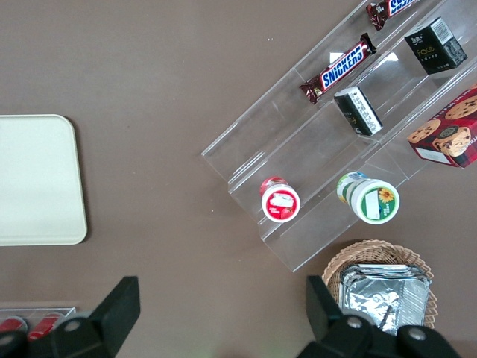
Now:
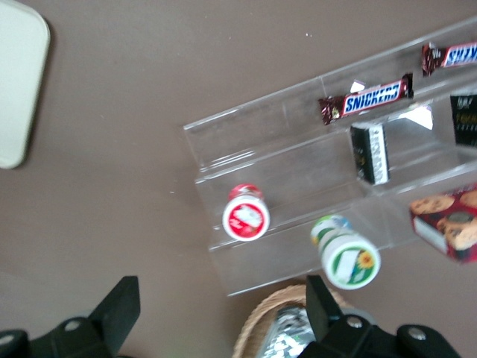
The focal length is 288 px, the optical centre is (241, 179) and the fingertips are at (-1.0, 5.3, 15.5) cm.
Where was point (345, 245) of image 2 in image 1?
[365, 189]
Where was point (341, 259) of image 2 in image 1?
[366, 202]
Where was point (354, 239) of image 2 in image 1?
[370, 182]
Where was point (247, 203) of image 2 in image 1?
[276, 191]
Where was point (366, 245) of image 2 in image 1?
[381, 183]
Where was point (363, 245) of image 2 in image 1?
[379, 184]
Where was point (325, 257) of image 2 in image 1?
[353, 206]
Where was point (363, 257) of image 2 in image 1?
[383, 193]
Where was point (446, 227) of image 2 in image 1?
[440, 142]
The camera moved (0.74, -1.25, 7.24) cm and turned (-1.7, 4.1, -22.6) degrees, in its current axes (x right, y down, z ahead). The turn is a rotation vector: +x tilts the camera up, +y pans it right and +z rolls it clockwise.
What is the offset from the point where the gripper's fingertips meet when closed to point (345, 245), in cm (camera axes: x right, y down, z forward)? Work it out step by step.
Same point in image 1: (365, 189)
Lens distortion: small
With the camera's turn undone = (365, 189) rotated by (1.7, -4.1, 22.6) degrees = (330, 222)
Shift in y = 222 − 245 = -23 px
Pixels from centre = 222 − 179 = 43 px
Depth = (focal length × move down − pixels from centre × move ahead) ÷ shift = (288 × (-1.25) − 43 × 7.24) ÷ (-23) = (-360 − 311.32) ÷ (-23) = -671.32 ÷ (-23) = 29.2 cm
Right of the camera = (x − centre x) × depth ÷ focal length = (345 − 241) × 29.2 ÷ 288 = 10.5 cm
Down from the camera = (y − centre y) × depth ÷ focal length = (245 − 179) × 29.2 ÷ 288 = 6.7 cm
Offset = (right, down, depth) − fingertips = (10.5, 6.7, 29.2) − (-1.0, 5.3, 15.5) = (11.5, 1.4, 13.7) cm
Between the fingers? no
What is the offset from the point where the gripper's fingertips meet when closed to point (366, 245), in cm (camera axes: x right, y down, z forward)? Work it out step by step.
Same point in image 1: (381, 183)
Lens distortion: small
With the camera's turn undone = (381, 183) rotated by (1.7, -4.1, 22.6) degrees = (346, 222)
Shift in y = 222 − 245 = -23 px
Pixels from centre = 222 − 179 = 43 px
Depth = (focal length × move down − pixels from centre × move ahead) ÷ shift = (288 × (-1.25) − 43 × 7.24) ÷ (-23) = (-360 − 311.32) ÷ (-23) = -671.32 ÷ (-23) = 29.2 cm
Right of the camera = (x − centre x) × depth ÷ focal length = (366 − 241) × 29.2 ÷ 288 = 12.7 cm
Down from the camera = (y − centre y) × depth ÷ focal length = (245 − 179) × 29.2 ÷ 288 = 6.7 cm
Offset = (right, down, depth) − fingertips = (12.7, 6.7, 29.2) − (-1.0, 5.3, 15.5) = (13.7, 1.4, 13.7) cm
Between the fingers? no
